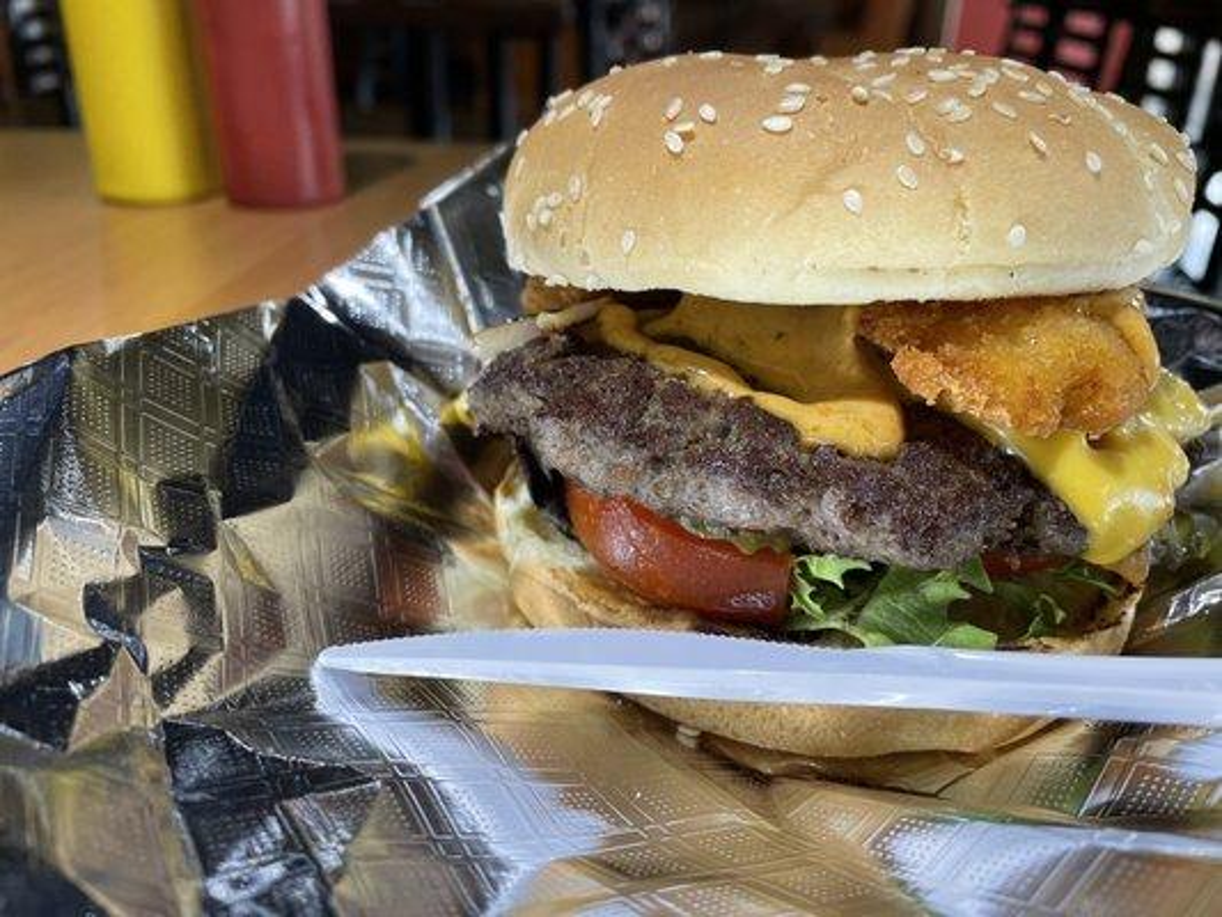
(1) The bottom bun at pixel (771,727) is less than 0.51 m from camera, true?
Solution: yes
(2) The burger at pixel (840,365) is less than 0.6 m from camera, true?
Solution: yes
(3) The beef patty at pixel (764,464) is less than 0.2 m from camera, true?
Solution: no
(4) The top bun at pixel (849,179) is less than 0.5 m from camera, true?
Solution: yes
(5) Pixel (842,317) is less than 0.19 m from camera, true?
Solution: no
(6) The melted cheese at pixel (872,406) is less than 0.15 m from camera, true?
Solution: no
